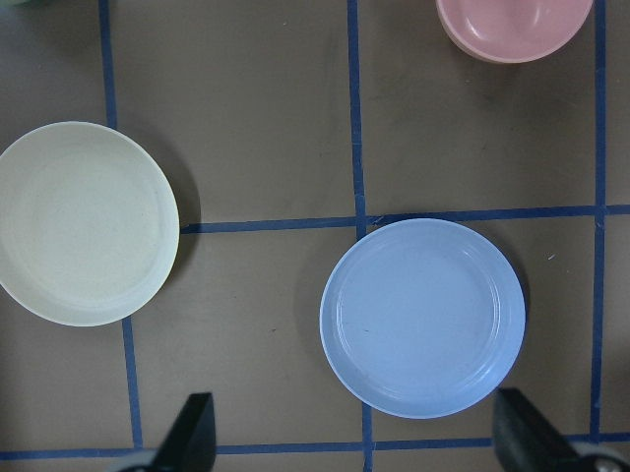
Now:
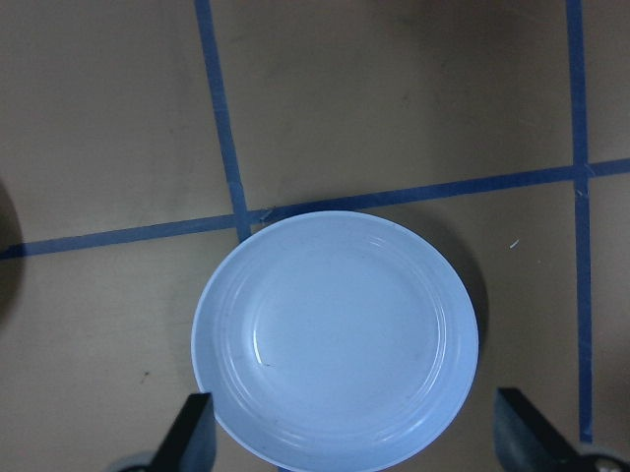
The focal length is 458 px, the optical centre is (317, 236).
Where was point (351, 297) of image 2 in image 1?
[433, 285]
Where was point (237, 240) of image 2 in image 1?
[356, 236]
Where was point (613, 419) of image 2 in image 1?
[616, 396]
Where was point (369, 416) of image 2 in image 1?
[437, 377]
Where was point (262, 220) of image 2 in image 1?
[375, 223]
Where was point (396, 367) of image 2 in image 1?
[460, 340]
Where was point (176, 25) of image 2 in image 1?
[335, 85]
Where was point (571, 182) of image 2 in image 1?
[593, 216]
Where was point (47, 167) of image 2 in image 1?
[228, 171]
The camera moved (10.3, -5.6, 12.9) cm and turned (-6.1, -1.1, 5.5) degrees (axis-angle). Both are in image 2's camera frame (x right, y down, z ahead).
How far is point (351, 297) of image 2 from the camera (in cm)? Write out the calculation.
In image 1: (433, 285)
Lens distortion: small
Without the rotation = (433, 285) rotated by (6.1, 1.1, -5.5) degrees = (444, 224)
Parallax in x = 444 - 351 = 93 px
Pixels from centre = 444 - 317 = 127 px
Depth = (focal length × move right - pixels from centre × move ahead) / parallax = (458 × 10.3 - 127 × 12.9) / 93 = (4717.4 - 1638.3) / 93 = 3079.1 / 93 = 33.1 cm
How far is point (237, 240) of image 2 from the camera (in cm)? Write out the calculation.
In image 1: (356, 236)
Lens distortion: small
Without the rotation = (356, 236) rotated by (6.1, 1.1, -5.5) degrees = (363, 183)
Parallax in x = 363 - 237 = 126 px
Pixels from centre = 363 - 317 = 46 px
Depth = (focal length × move right - pixels from centre × move ahead) / parallax = (458 × 10.3 - 46 × 12.9) / 126 = (4717.4 - 593.4) / 126 = 4124 / 126 = 32.7 cm
